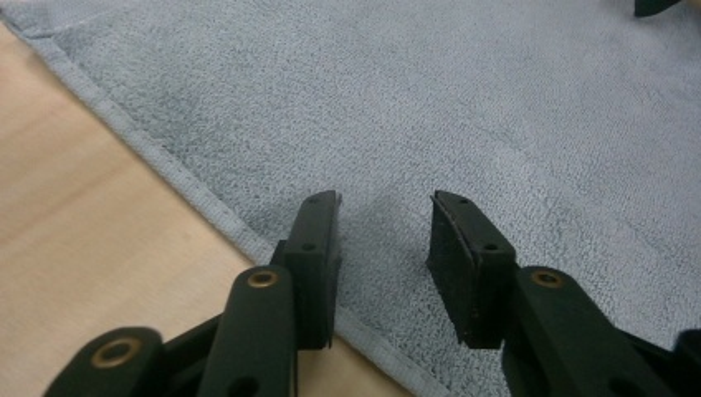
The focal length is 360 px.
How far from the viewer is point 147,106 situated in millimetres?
133

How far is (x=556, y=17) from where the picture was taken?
0.23 meters

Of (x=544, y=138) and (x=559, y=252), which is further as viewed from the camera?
(x=544, y=138)

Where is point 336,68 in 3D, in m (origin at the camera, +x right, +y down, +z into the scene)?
(-0.007, -0.064, 0.176)

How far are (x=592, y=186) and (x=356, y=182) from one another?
11.6 cm

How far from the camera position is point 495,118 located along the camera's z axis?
18.0cm

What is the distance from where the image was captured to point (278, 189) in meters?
0.13

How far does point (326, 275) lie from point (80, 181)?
101 mm

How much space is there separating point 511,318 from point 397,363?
0.117 ft

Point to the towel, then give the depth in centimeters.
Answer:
(414, 100), 17.6 centimeters

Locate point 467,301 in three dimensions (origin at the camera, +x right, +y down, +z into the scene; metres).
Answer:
(0.025, 0.022, 0.078)

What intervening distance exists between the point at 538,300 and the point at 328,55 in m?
0.15

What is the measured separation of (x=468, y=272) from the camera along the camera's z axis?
76mm

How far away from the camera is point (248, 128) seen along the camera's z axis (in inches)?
5.72

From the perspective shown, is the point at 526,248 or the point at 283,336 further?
the point at 526,248

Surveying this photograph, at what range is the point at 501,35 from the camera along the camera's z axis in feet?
0.70

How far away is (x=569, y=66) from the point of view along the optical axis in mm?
211

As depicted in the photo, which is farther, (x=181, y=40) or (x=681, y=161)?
(x=681, y=161)
